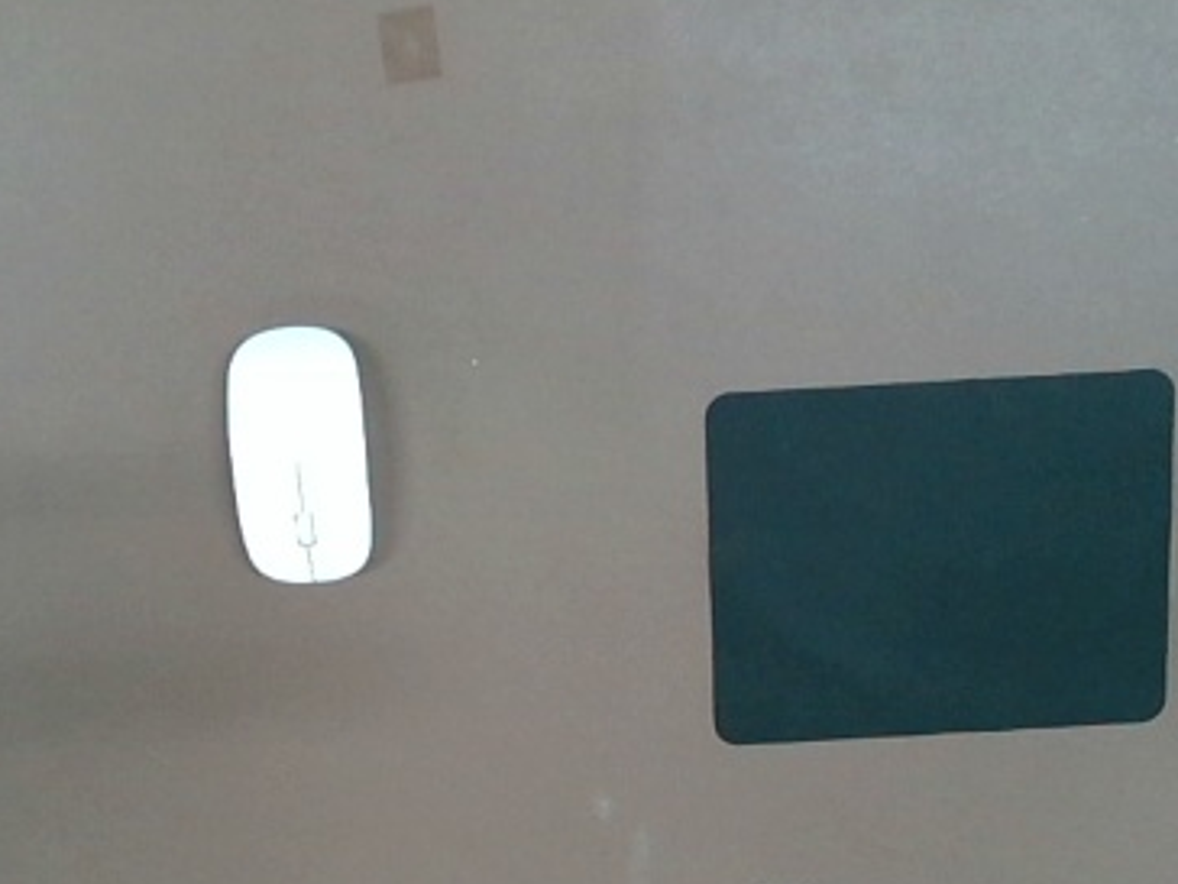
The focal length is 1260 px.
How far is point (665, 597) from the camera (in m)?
0.564
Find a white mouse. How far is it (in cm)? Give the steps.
Pixel: (296, 390)
Edge pixels: (286, 327), (310, 582)
Span in the image = √((310 − 286)² + (582 − 327)²) = 256 px
Real span ≈ 11.2 cm
Distance = focal length × real span ÷ span in the image = 1260 × 11.2 ÷ 256 = 55.1 cm
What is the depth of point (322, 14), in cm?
52.5
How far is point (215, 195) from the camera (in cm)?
53.8
